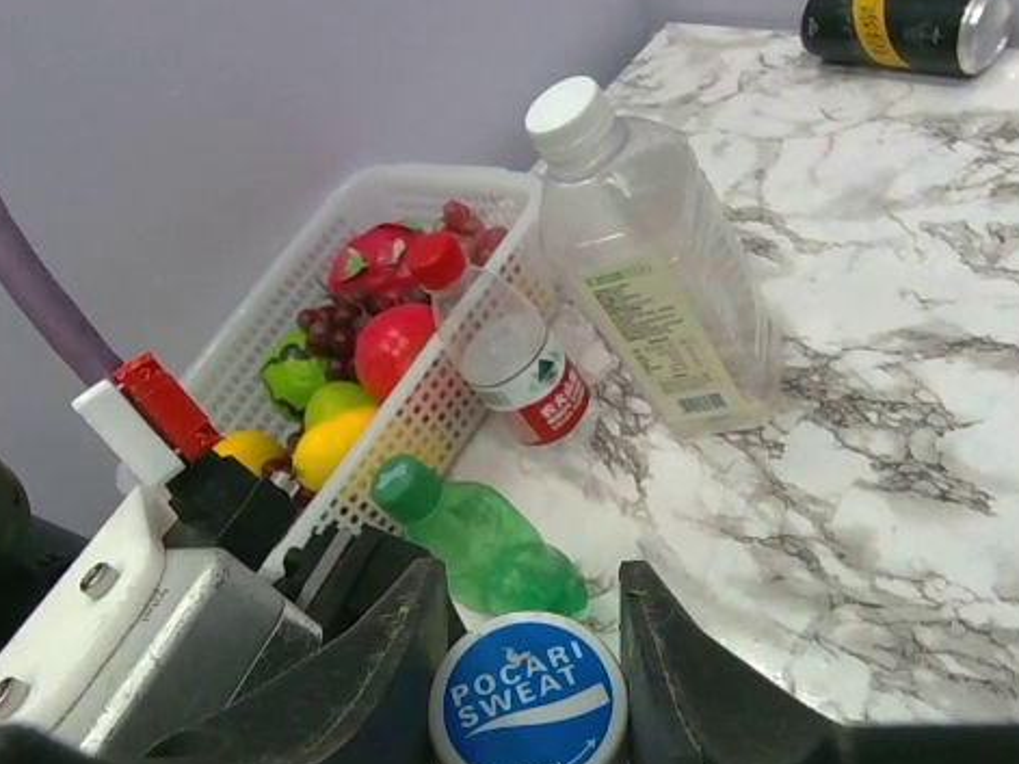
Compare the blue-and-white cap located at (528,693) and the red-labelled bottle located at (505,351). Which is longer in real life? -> the red-labelled bottle
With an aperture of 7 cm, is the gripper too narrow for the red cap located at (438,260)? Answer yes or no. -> no
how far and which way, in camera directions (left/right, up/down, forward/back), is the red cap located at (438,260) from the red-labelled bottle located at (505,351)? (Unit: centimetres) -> left 3.4 cm, then up 4.5 cm, then back 4.3 cm
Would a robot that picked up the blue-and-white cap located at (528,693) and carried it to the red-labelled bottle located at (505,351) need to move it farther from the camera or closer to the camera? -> farther
